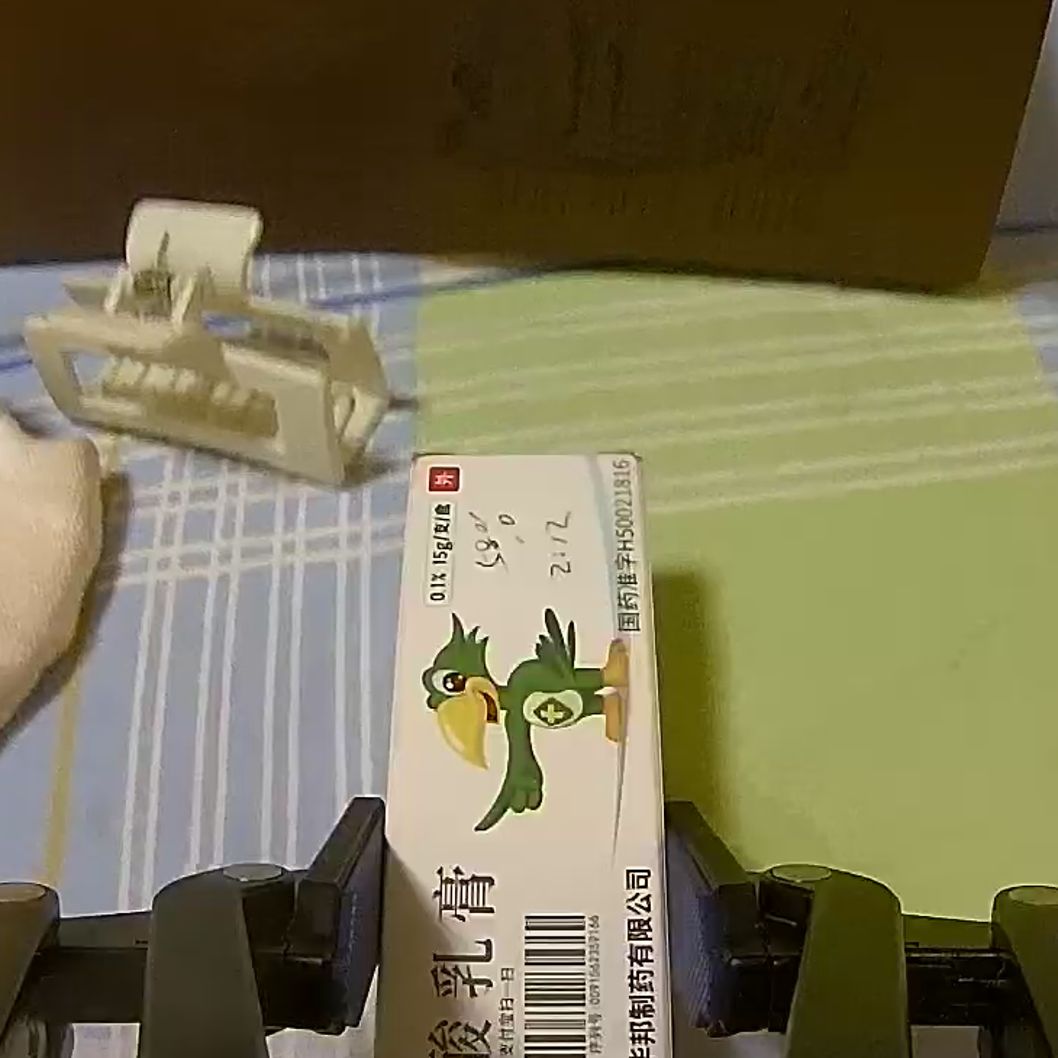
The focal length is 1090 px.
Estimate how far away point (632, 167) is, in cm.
22.8
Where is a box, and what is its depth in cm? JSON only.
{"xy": [521, 909], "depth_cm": 12.7}
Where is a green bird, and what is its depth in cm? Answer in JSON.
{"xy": [544, 693], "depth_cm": 14.1}
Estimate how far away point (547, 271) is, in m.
0.262
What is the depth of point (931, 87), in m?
0.194
